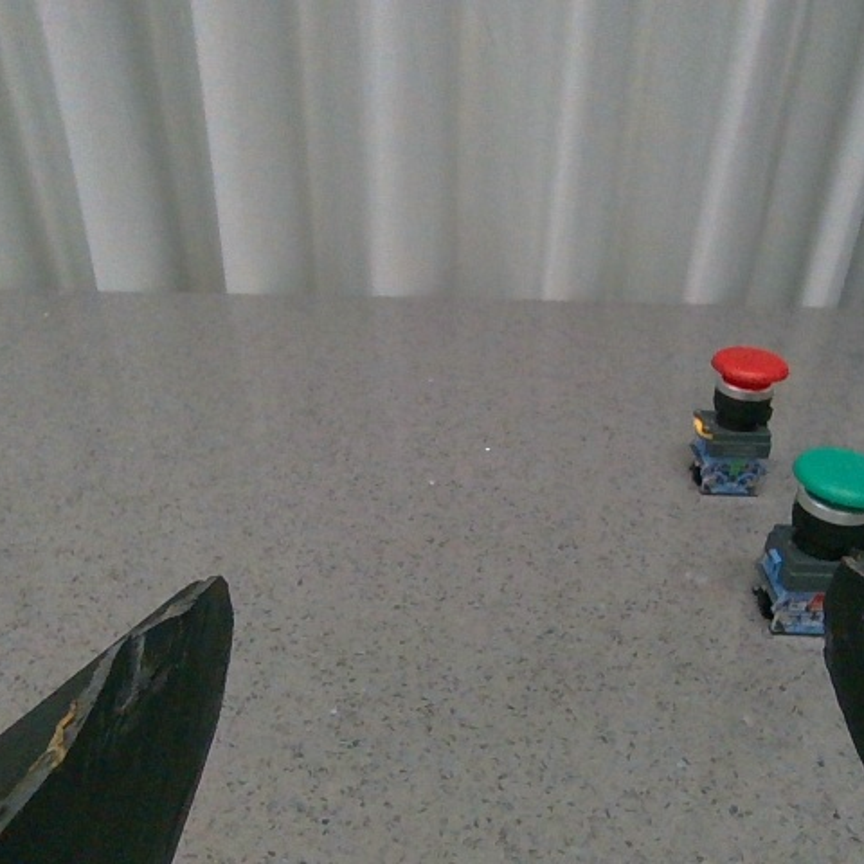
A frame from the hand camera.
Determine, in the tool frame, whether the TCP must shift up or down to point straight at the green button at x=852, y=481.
down

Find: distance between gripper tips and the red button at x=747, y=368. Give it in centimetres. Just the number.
30.0

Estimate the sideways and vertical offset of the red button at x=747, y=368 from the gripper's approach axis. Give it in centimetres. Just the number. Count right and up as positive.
[14.1, -8.1]

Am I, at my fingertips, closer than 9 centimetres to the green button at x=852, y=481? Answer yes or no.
No

